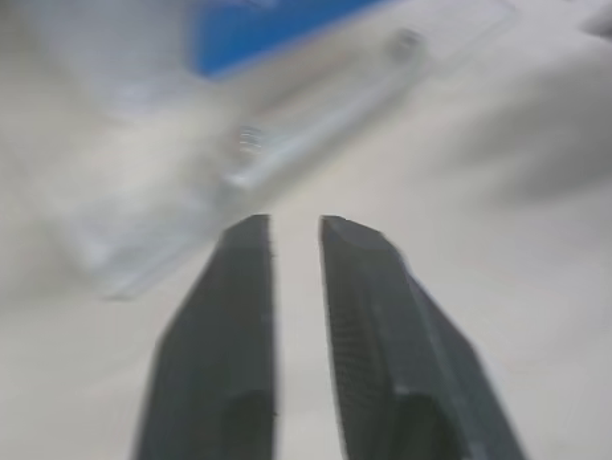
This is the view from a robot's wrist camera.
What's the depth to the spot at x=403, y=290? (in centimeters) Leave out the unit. 7.2
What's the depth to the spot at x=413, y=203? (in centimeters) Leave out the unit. 21.5
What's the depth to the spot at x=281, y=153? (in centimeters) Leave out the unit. 20.9
